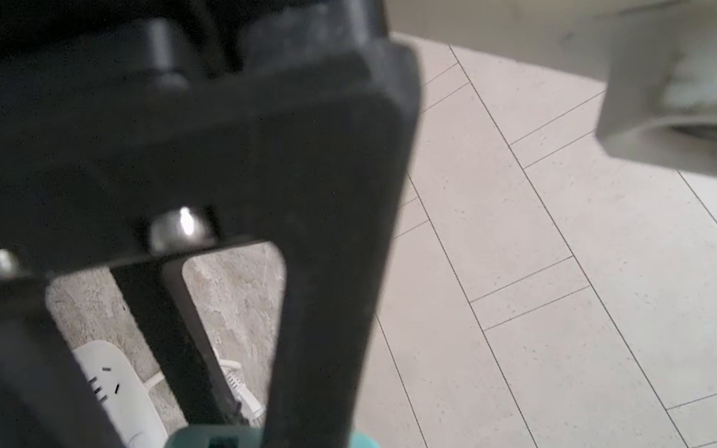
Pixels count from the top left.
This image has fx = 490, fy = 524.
i need the depth for the spot at pixel (519, 385) The estimated depth of the spot at pixel (519, 385) from the camera is 25.5 inches.
Give me the depth of the spot at pixel (695, 210). From the lens, the spot at pixel (695, 210) is about 24.8 inches away.
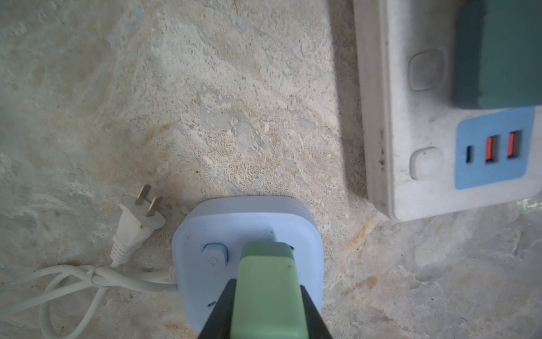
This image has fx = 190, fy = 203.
i need the depth for the spot at pixel (359, 303) The estimated depth of the spot at pixel (359, 303) from the camera is 6.4 inches.
Give me the depth of the spot at pixel (465, 103). From the lens, the spot at pixel (465, 103) is about 3.3 inches away.
